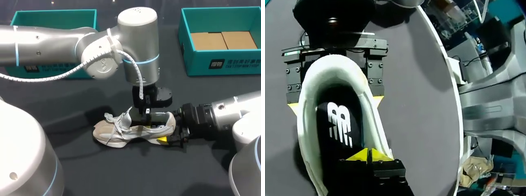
Between the black insole at pixel (338, 124) and the point at (410, 103), what's closest to the camera?
Answer:
The black insole at pixel (338, 124)
does the camera sit more than 9.6 centimetres from the point at (331, 123)
Answer:
Yes
Please determine how far apart the point at (410, 103) and the point at (331, 123) are. (Unit: cm) Round it. Don't use digits.
Answer:
Sixteen centimetres
Checking: how far is the point at (352, 152) from my camera right now, in cm? Round it. Don't use digits.
Answer:
Thirteen centimetres
